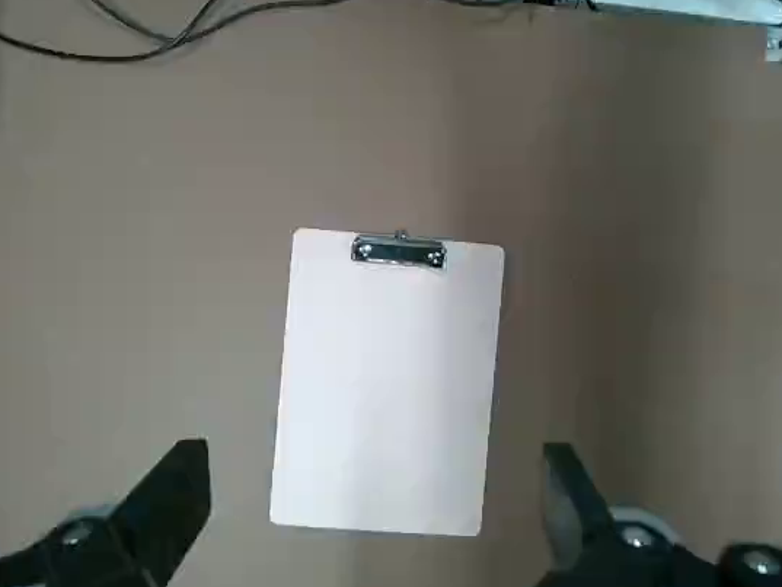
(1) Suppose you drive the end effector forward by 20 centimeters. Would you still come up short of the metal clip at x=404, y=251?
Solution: yes
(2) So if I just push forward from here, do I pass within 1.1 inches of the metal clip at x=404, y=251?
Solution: yes
